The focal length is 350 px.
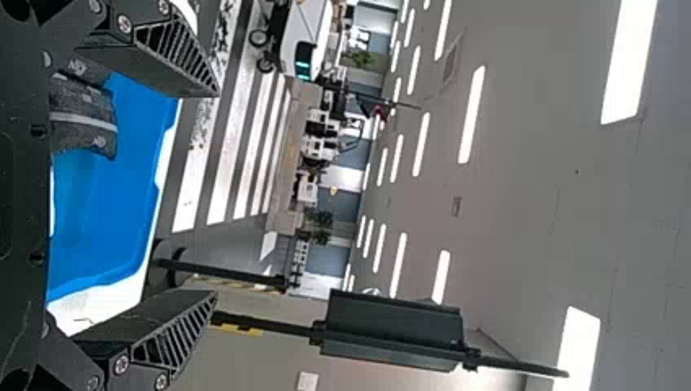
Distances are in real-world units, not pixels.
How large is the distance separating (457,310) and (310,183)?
8155 mm

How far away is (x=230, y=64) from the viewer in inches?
120.00

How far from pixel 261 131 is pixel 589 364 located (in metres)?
4.234

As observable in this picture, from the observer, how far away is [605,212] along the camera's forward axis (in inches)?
81.09

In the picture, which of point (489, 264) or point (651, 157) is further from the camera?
point (489, 264)

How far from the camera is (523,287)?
2.719 m

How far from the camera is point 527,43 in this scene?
353.2 centimetres

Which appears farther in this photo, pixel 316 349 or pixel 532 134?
pixel 532 134

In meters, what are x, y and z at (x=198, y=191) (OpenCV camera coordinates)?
(-1.217, -0.023, 2.897)

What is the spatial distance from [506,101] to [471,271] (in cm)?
183.4

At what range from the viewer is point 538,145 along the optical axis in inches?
115.60

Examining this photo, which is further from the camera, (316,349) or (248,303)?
(248,303)

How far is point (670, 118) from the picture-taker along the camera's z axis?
175.5 cm

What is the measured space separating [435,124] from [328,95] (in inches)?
169.65

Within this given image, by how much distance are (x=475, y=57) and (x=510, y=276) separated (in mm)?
3399

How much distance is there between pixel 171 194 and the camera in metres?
2.429

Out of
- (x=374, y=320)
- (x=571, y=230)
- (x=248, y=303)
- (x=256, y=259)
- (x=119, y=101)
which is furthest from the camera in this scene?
(x=256, y=259)

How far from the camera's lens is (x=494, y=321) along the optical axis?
3.043 m

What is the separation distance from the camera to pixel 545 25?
10.732 ft

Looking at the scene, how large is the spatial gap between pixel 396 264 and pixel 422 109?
3.226 metres

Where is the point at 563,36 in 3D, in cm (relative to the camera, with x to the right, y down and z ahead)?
(181.6, -132.1, 292.2)

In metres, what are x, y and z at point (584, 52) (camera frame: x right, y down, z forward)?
(1.771, -1.052, 2.595)

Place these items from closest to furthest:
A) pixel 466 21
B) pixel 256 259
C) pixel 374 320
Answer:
pixel 374 320 → pixel 466 21 → pixel 256 259
